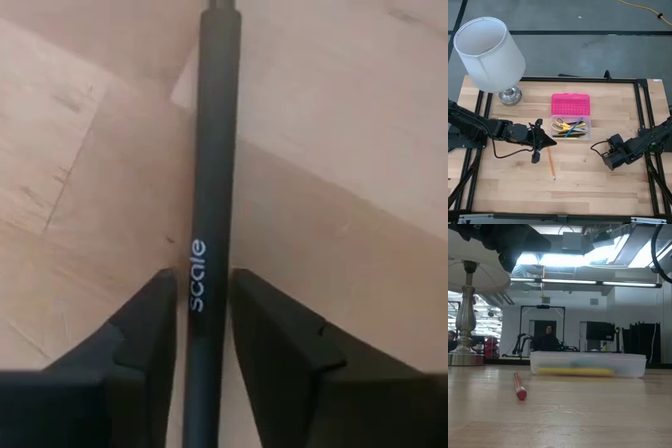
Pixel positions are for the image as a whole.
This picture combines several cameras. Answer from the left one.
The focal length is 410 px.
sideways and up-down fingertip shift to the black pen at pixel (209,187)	0 cm to the left, then 3 cm up
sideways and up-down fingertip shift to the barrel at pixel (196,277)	0 cm to the left, then 1 cm up
